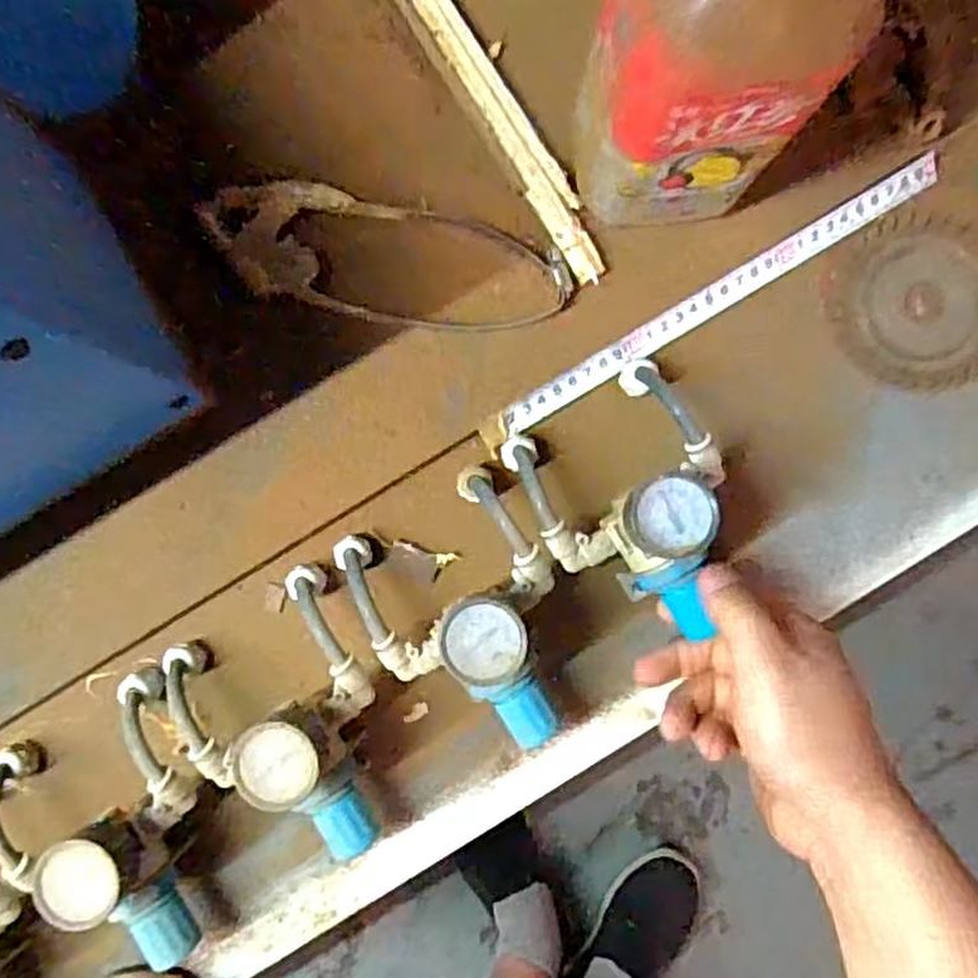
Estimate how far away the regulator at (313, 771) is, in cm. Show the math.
Edge pixels: (276, 711), (345, 861)
Physical size ≈ 8.4 cm
Size in the image = sqrt((345 - 276)^2 + (861 - 711)^2) = 165 px
Focal length ≈ 790 px
Distance from the camera = focal length * physical size / size in the image = 790 * 8.4 / 165 = 40.2 cm
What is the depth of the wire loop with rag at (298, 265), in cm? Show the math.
Edge pixels: (194, 211), (573, 300)
Physical size ≈ 21.3 cm
Size in the image = sqrt((573 - 194)^2 + (300 - 211)^2) = 389 px
Distance from the camera = focal length * physical size / size in the image = 790 * 21.3 / 389 = 43.3 cm
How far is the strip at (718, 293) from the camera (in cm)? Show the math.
Edge pixels: (499, 429), (938, 163)
Physical size ≈ 29.0 cm
Size in the image = sqrt((938 - 499)^2 + (429 - 163)^2) = 513 px
Distance from the camera = focal length * physical size / size in the image = 790 * 29.0 / 513 = 44.7 cm
